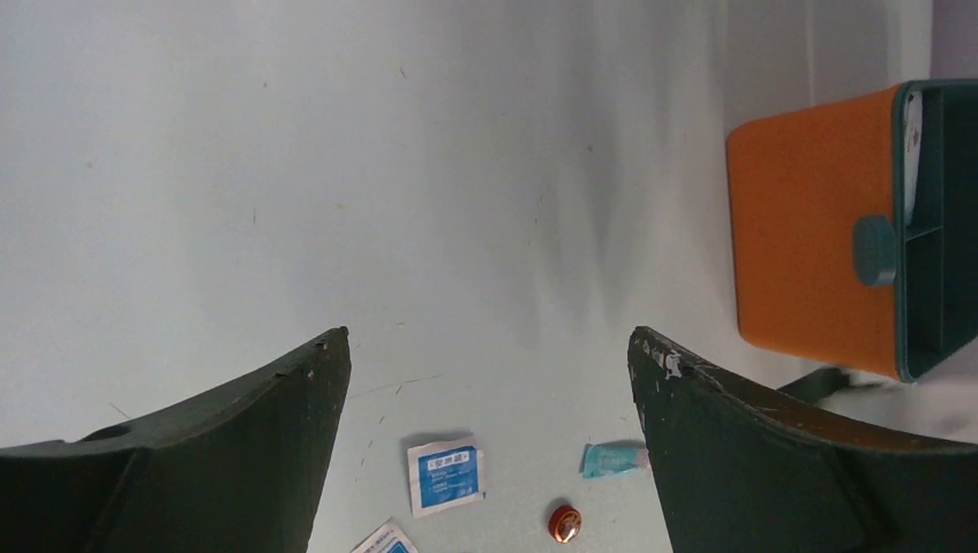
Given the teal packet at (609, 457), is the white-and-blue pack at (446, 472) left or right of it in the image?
left

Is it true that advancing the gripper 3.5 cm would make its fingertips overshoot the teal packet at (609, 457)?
no

